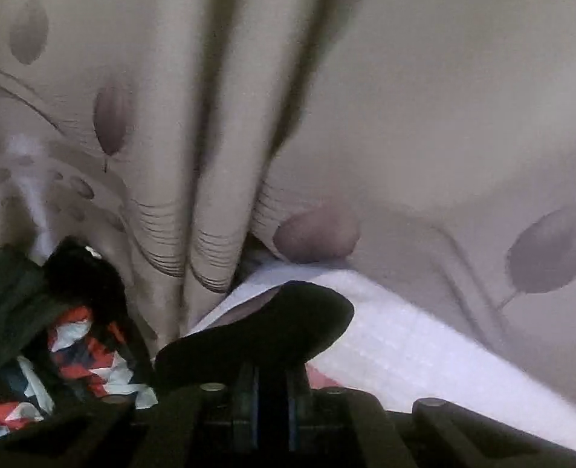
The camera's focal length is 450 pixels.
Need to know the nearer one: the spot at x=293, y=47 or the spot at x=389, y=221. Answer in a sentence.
That would be the spot at x=293, y=47.
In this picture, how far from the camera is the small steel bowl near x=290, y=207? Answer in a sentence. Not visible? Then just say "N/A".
N/A
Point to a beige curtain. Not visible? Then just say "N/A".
x=341, y=71
